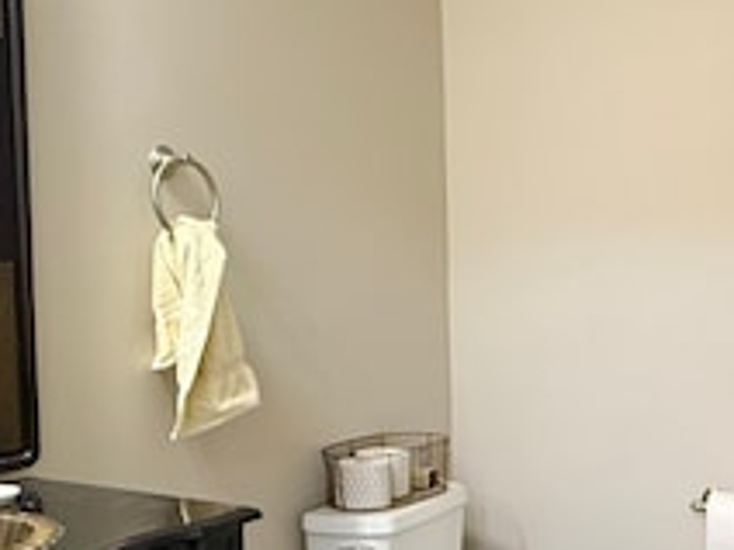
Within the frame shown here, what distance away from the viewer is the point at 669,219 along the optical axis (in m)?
2.29

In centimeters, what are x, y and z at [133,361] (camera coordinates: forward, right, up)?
(180, -42, -16)

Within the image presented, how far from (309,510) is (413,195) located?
2.75 ft

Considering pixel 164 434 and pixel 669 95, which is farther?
pixel 669 95

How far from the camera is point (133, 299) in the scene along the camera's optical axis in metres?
1.80

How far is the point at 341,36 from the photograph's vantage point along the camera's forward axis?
7.47 feet

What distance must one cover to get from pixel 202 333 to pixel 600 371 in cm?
111

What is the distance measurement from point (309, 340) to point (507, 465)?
714mm

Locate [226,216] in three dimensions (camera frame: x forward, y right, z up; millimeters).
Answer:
(1972, -278, 121)

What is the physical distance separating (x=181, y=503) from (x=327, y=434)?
0.92m

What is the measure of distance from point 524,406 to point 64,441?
4.11 feet

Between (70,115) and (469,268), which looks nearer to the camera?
(70,115)

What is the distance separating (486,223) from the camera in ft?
8.45

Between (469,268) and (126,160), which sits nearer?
(126,160)

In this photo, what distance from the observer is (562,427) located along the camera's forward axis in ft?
8.07

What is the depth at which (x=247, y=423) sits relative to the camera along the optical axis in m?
2.04

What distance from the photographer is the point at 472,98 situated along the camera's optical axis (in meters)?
2.59

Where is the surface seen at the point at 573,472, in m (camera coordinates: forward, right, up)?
(2.45, 0.53, -0.50)

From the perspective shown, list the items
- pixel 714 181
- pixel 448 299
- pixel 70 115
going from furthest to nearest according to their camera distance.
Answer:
pixel 448 299 → pixel 714 181 → pixel 70 115

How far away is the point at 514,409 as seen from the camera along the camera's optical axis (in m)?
2.54

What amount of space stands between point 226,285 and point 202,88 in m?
0.40

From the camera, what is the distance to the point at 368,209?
92.7 inches

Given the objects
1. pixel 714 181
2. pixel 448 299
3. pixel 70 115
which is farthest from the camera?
pixel 448 299
